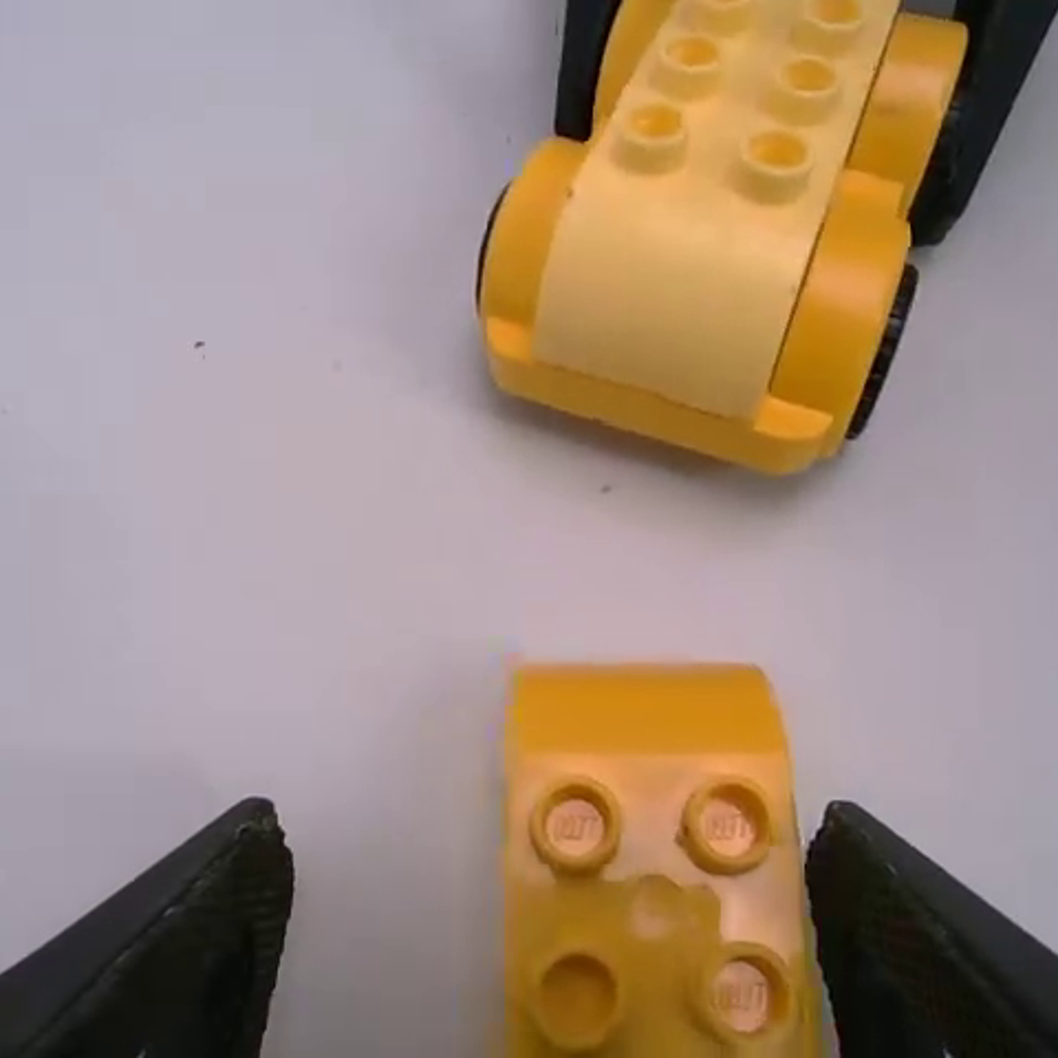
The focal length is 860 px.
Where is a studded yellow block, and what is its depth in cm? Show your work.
Pixel: (657, 937)
Endpoints: (503, 864), (801, 861)
Apparent size = sqrt((801 - 503)^2 + (864 - 861)^2) = 298 px
Real size: about 3.1 cm
Distance from the camera = focal length * real size / apparent size = 860 * 3.1 / 298 = 8.9 cm
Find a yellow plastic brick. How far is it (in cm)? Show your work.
Pixel: (706, 181)
Endpoints: (595, 138), (822, 217)
Apparent size = sqrt((822 - 595)^2 + (217 - 138)^2) = 240 px
Real size: about 3.1 cm
Distance from the camera = focal length * real size / apparent size = 860 * 3.1 / 240 = 11.1 cm
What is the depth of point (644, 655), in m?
0.122
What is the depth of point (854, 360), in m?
0.108
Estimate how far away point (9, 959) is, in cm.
10.5
